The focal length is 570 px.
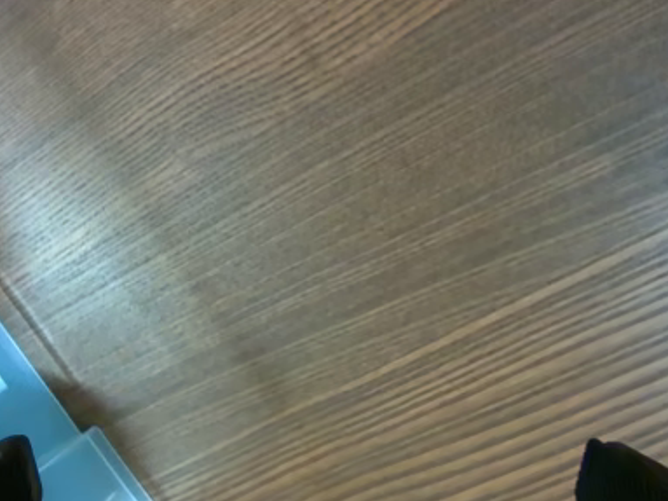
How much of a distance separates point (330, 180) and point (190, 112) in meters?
0.069

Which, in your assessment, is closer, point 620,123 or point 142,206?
point 620,123

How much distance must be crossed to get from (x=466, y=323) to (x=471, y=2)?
5.22 inches

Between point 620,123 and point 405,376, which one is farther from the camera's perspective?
point 405,376

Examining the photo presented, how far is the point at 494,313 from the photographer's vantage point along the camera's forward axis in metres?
0.249

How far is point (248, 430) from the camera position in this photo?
0.280 m

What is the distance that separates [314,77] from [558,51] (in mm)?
97

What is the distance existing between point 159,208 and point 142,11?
8.6 cm

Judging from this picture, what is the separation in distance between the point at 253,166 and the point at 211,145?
2.1cm

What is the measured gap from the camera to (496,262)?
244 mm

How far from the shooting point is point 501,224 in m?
0.240

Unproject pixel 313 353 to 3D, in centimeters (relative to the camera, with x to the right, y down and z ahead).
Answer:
(-1.0, 4.8, 26.6)

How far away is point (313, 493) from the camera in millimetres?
283

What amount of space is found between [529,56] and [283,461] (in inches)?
8.51

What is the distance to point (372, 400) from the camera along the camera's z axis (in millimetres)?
267

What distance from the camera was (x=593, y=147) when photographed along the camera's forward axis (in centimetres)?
22.8

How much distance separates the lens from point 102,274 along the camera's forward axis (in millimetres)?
273

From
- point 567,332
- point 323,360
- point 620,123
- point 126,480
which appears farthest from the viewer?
point 126,480

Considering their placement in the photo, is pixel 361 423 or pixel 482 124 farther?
pixel 361 423

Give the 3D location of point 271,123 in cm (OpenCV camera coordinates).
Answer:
(-2.7, -5.5, 24.5)

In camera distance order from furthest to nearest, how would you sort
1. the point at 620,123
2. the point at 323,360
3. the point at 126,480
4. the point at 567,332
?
the point at 126,480, the point at 323,360, the point at 567,332, the point at 620,123

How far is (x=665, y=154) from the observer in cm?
22.4

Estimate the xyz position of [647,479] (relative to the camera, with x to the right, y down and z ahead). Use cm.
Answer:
(4.4, 3.2, 7.8)
